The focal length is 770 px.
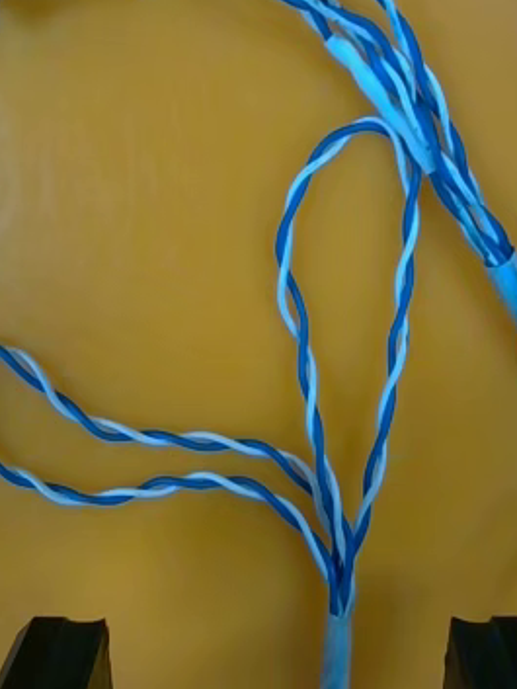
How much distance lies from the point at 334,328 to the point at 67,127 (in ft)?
0.156

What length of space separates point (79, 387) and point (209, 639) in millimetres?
47

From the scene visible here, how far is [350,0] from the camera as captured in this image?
0.099 m

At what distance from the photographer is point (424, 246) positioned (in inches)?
4.33

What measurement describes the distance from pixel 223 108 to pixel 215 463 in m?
0.053

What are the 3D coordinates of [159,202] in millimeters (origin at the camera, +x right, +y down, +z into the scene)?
(-14, -20, 108)

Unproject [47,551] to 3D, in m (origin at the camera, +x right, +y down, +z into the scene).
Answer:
(-0.033, 0.032, 0.125)

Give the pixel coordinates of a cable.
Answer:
(416,151)

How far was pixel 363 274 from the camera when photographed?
0.111 m

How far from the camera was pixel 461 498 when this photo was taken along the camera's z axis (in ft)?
0.401

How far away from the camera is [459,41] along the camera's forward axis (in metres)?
0.102

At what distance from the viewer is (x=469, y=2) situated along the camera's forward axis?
0.100 m

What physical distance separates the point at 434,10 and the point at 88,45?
0.047 metres

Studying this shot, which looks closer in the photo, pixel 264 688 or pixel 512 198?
pixel 512 198

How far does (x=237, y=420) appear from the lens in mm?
118

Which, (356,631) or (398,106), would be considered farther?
(356,631)

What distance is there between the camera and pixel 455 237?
0.359ft
